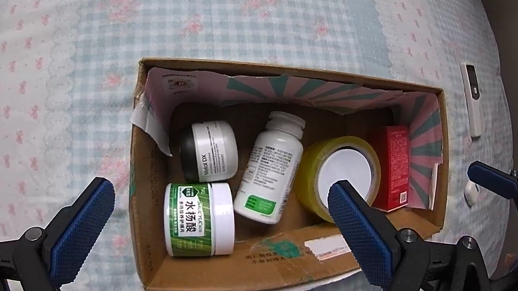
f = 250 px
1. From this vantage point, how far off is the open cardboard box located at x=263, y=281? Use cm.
Depth: 16.2 centimeters.
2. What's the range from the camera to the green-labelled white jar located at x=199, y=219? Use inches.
I'd say 7.2 inches.
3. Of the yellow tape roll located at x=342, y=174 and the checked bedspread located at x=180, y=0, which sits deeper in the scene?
The checked bedspread is further.
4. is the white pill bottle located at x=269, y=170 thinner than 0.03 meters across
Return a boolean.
false
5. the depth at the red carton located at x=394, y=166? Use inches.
It's 9.5 inches away.
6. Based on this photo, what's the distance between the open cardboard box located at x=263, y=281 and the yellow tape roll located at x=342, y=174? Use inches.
About 5.2 inches.
